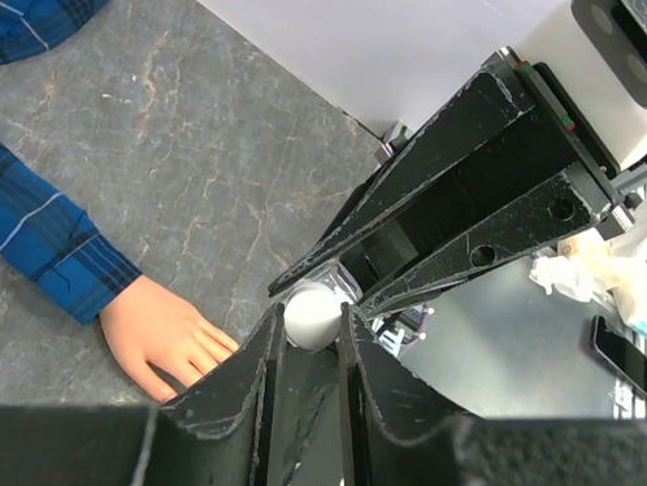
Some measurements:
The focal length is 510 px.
When you look at this photo, can you tell me which of the two, the surface at x=63, y=14 or the surface at x=608, y=402, is positioned farther away from the camera that took it? Answer in JSON. Answer: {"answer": "surface at x=608, y=402"}
When you look at this photo, can you tell me which of the two, the surface at x=215, y=95 or the surface at x=213, y=261, is positioned farther away from the camera that took it? Answer in JSON. Answer: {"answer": "surface at x=215, y=95"}
When you look at this photo, can you tell me which of the two, the surface at x=322, y=411 or the surface at x=572, y=307, is positioned farther away from the camera that took it? Answer in JSON. Answer: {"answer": "surface at x=572, y=307"}
How far does the camera sit from the surface at x=101, y=40? Use inches. Answer in JSON. Answer: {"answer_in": 24.2}
Can you measure the surface at x=63, y=14 to the surface at x=213, y=261? Use inches. Answer in JSON. Answer: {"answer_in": 13.0}
